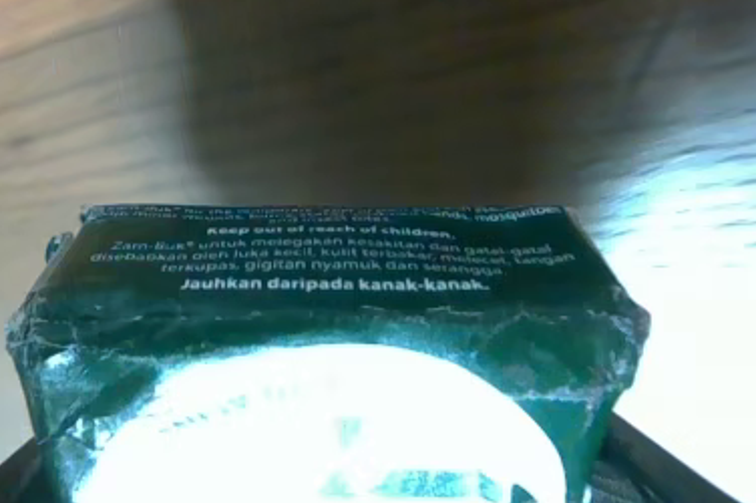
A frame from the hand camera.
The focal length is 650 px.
Aligning the claw with the teal packet at pixel (324, 379) in the tool frame takes 2 mm to the right and 32 mm up.
